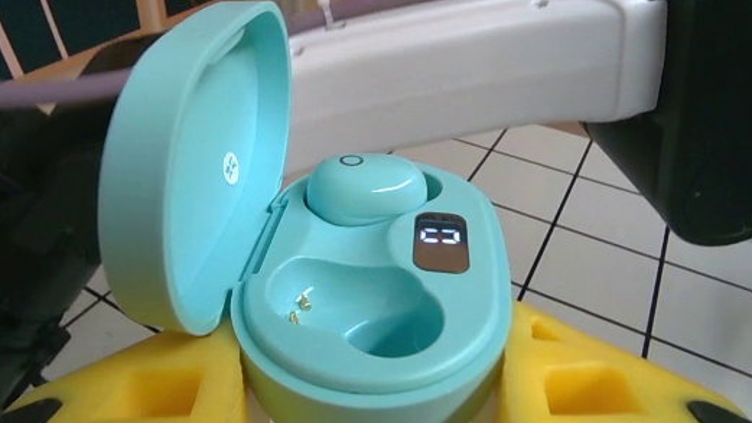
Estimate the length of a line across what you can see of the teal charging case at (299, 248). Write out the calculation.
True size ≈ 5.7 cm
Edge pixels: (122, 89), (478, 410)
Apparent size = √((478 − 122)² + (410 − 89)²) = 479 px
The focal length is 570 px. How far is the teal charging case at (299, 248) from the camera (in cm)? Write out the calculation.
Distance = focal length × true size / apparent size = 570 × 5.7 / 479 = 6.8 cm
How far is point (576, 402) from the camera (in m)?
0.070
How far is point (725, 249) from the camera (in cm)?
54.1
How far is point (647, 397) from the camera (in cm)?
6.3
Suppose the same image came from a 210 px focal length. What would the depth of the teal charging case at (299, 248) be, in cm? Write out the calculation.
Distance = focal length × true size / apparent size = 210 × 5.7 / 479 = 2.5 cm
